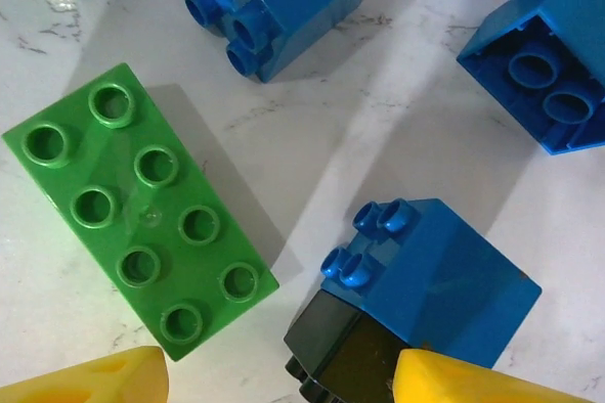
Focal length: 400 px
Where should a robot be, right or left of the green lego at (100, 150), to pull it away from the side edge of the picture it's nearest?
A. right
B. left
A
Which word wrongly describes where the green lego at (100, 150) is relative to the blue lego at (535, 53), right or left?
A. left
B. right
B
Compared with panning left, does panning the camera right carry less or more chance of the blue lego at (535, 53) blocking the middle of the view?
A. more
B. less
A
